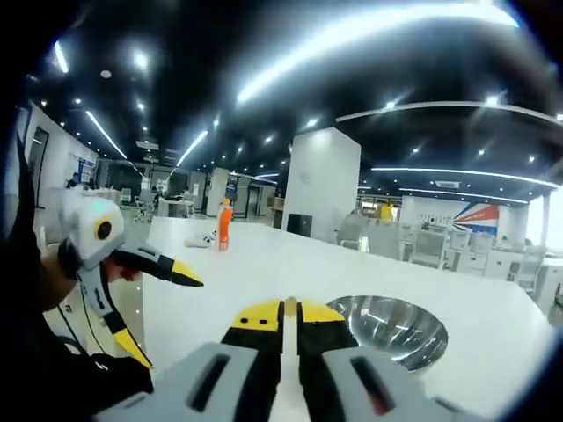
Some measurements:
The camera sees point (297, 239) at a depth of 1.39 m.
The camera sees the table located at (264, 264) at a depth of 0.71 m.
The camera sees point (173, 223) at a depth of 1.20 m.
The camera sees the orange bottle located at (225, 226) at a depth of 0.78 m.
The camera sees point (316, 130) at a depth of 3.45 m.
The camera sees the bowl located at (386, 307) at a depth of 0.27 m.
